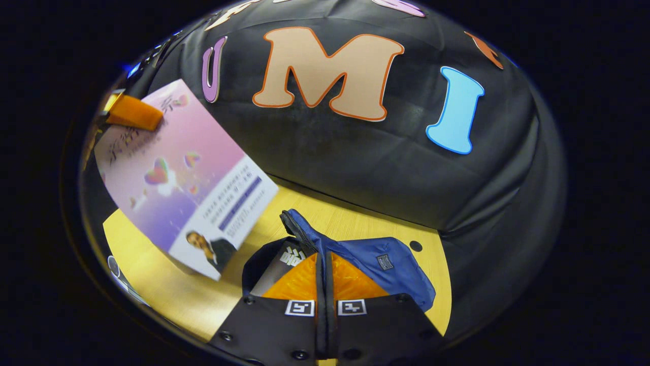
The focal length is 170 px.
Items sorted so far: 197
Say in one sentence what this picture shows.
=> A wide-angle view shows my gripper over a yellow tabletop with a blue fabric bag and a pink printed booklet, in front of black material decorated with letters.
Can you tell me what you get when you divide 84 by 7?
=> 12
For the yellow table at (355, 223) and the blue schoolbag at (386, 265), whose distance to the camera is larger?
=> the yellow table
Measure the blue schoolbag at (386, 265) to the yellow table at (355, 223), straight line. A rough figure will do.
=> 0.22 m
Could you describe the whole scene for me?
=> I'm looking through a round fisheye view at a yellowish tabletop, with my black and orange gripper at the bottom edge. A blue bag lies near the gripper, and a pink and purple booklet with a person's picture on it is on the left. Behind them is black material with big colourful letters on it.
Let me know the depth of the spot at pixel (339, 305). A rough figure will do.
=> 0.06 m
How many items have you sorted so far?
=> 197 items
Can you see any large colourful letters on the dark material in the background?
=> Yes, there are several.
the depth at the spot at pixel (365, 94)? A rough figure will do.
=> 0.32 m
